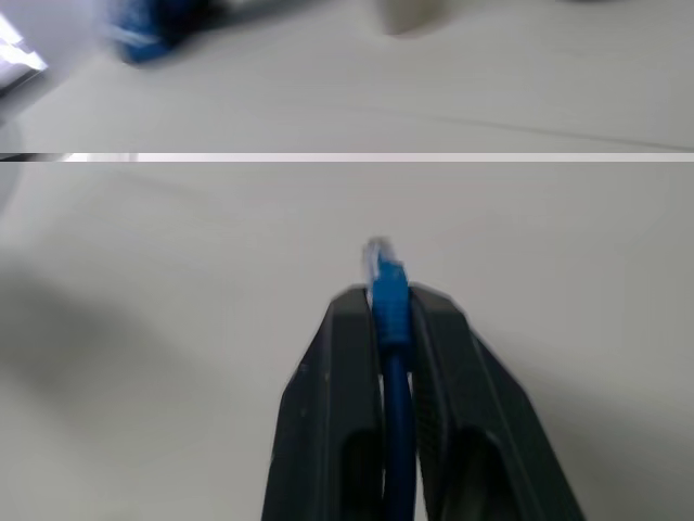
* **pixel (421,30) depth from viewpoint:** 33 centimetres
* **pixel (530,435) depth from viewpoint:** 6 centimetres
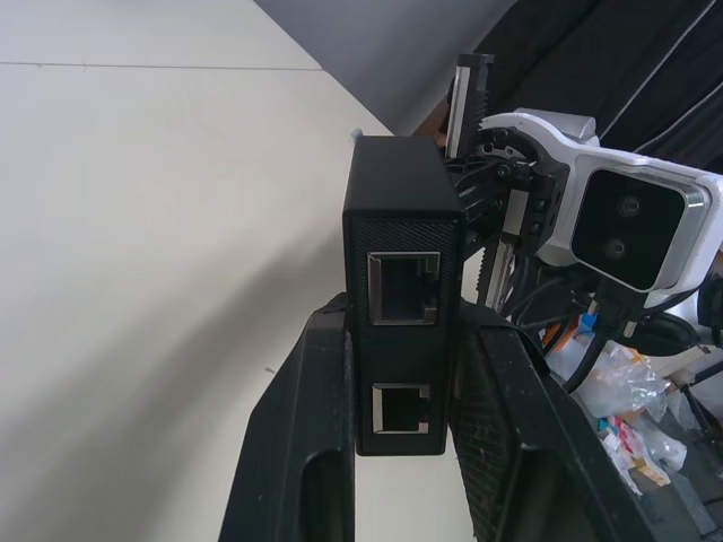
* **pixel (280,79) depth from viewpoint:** 50 centimetres
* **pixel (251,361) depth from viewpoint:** 23 centimetres
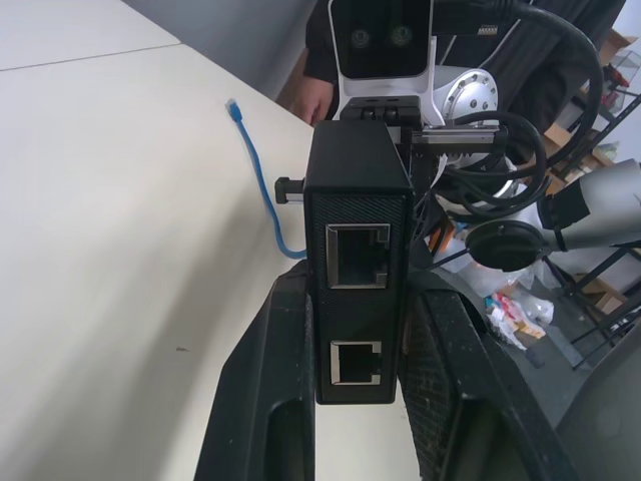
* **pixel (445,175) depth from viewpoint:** 29 centimetres
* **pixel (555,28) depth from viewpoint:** 18 centimetres
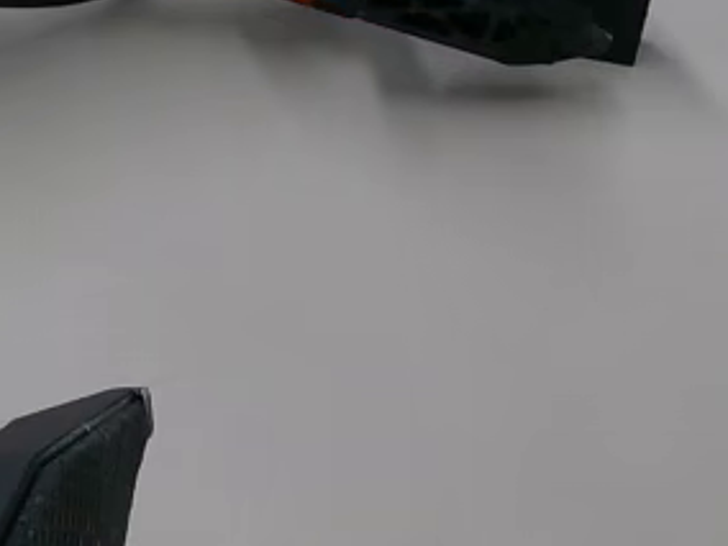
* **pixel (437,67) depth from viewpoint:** 32 centimetres
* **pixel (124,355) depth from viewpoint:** 24 centimetres
